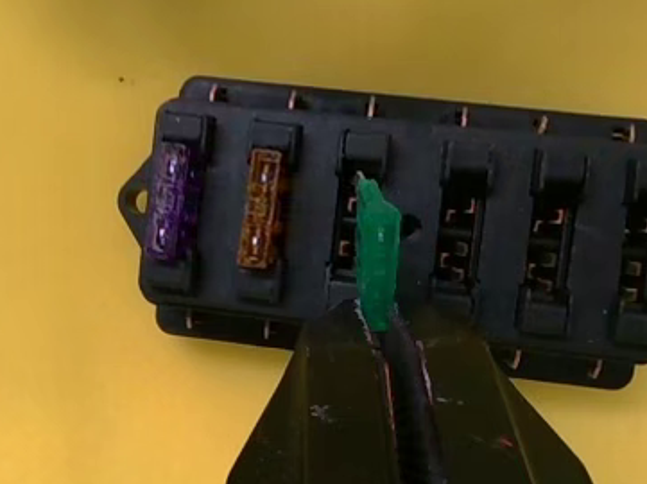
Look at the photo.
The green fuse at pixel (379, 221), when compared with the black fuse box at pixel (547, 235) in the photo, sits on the left.
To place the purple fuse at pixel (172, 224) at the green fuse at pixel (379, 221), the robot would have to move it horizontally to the right in the image.
